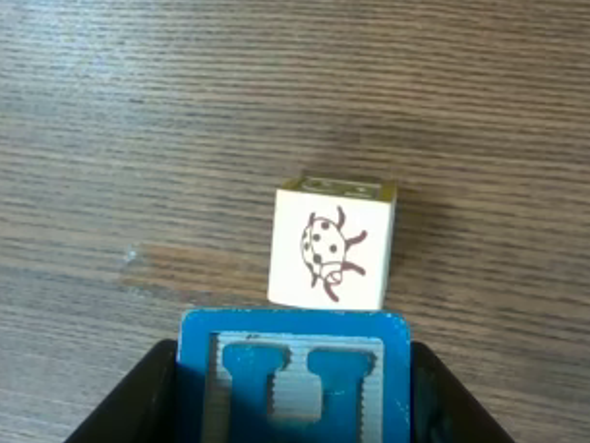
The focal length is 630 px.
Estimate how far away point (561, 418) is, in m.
0.18
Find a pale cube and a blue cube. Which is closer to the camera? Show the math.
Pale cube: at (337, 244), depth ≈ 15.8 cm
Blue cube: at (298, 385), depth ≈ 8.2 cm
Comparison: 8.2 < 15.8
Closer to the camera: blue cube
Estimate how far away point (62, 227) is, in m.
0.21
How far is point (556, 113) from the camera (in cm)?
17.4
